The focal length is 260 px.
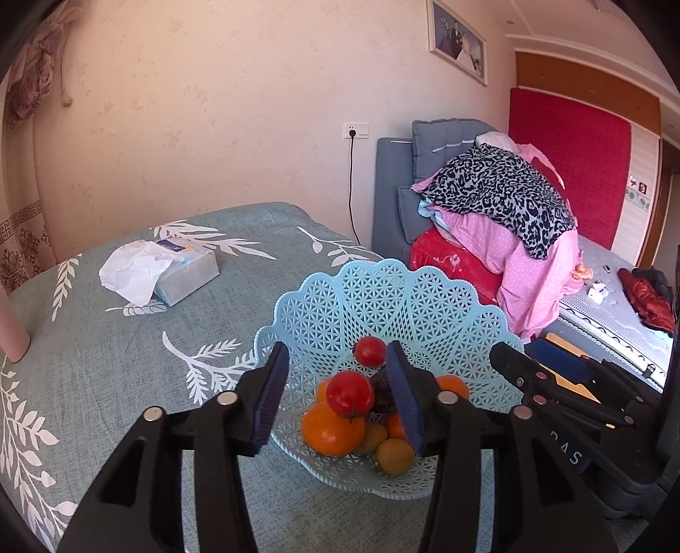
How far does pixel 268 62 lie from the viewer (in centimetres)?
80.2

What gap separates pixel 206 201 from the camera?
0.953 meters

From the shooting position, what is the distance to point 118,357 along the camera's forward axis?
20.3 cm

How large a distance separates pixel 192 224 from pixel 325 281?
34.2cm

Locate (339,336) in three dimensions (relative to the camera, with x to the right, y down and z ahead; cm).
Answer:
(0.3, 5.3, 24.8)

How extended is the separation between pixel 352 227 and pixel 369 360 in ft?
4.552

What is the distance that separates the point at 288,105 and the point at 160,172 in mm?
622

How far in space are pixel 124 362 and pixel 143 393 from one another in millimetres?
53

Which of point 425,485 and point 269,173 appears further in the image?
point 269,173

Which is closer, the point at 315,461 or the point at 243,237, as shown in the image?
the point at 315,461

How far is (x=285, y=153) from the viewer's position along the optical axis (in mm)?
1076

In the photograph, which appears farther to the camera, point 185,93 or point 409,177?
point 409,177

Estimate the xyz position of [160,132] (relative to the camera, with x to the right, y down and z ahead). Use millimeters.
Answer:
(-663, -557, 698)

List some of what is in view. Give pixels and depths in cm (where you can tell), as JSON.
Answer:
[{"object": "tissue box", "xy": [173, 270], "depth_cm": 27.2}, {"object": "small yellow-green fruit", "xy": [395, 457], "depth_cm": 12.7}, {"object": "pink bottle", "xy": [12, 336]}, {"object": "light blue lattice fruit basket", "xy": [395, 297], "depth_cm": 26.4}]

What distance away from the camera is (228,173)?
3.140 feet

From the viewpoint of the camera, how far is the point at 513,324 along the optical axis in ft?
3.283

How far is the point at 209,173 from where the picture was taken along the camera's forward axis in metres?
0.908

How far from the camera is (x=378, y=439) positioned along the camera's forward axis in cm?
14.7
